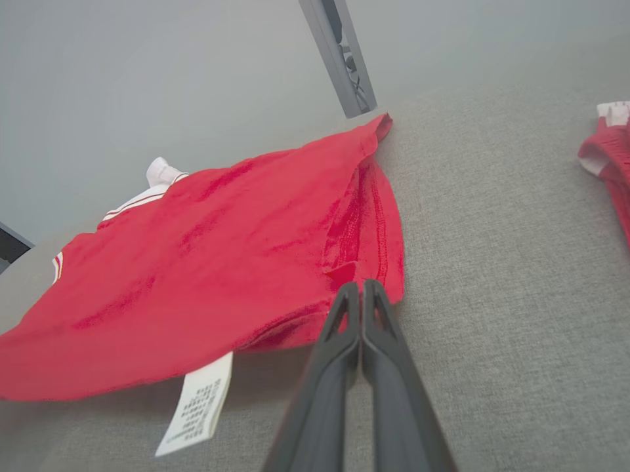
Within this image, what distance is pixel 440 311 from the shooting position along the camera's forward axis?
175mm

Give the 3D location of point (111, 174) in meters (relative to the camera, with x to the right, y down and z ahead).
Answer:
(-0.480, -0.143, 0.838)

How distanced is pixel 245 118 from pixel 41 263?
1.435 ft

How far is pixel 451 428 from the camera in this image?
13.8 cm

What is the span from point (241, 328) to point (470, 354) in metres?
0.13

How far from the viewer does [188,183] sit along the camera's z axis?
41.8 cm

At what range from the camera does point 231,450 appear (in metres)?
0.18

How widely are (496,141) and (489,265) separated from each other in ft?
0.41

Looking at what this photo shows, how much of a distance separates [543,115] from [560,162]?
0.07 m

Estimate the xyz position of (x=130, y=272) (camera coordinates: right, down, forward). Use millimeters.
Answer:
(-174, 35, 328)

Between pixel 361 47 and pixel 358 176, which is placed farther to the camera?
pixel 361 47

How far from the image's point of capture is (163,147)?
78.0cm

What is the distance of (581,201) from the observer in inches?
7.15

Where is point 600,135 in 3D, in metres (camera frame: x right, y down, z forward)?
(0.172, -0.062, 0.178)

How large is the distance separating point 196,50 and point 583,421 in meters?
0.75

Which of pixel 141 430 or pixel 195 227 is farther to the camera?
pixel 195 227

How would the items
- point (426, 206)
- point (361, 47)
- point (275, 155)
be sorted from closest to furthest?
1. point (426, 206)
2. point (275, 155)
3. point (361, 47)

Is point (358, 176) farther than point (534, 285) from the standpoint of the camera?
Yes

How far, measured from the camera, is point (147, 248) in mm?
354

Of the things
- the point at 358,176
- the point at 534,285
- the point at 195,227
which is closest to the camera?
the point at 534,285

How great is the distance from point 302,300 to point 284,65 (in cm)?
56.9

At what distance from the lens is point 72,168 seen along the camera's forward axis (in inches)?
32.75

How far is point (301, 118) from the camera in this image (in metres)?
0.71
